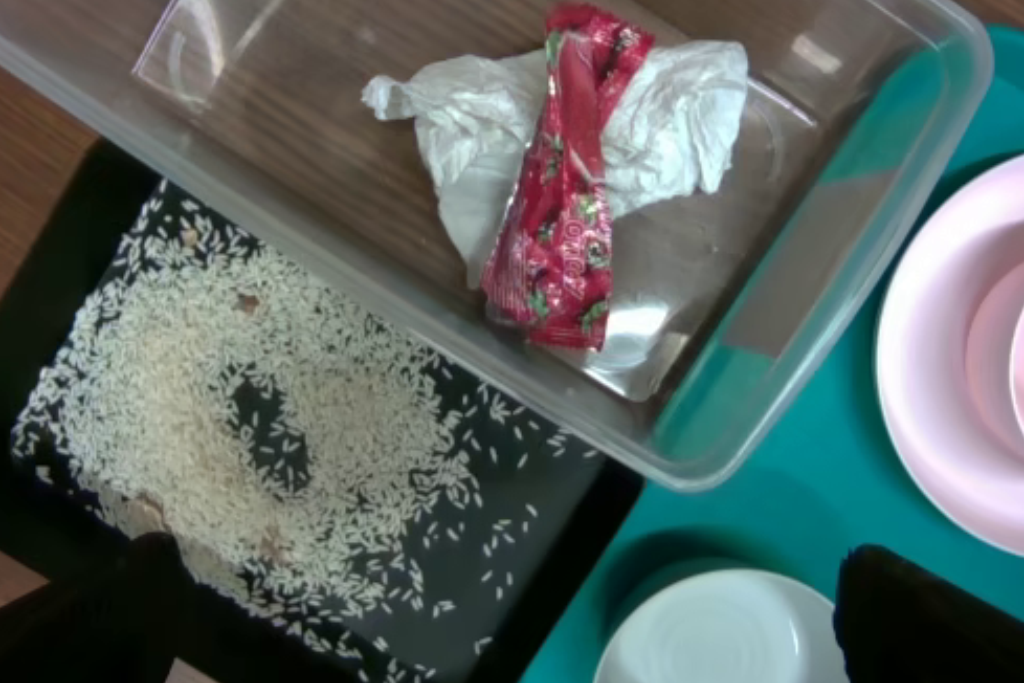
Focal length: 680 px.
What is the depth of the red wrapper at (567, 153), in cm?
26.7
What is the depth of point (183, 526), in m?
0.32
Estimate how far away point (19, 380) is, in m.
0.31
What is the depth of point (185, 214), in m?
0.31
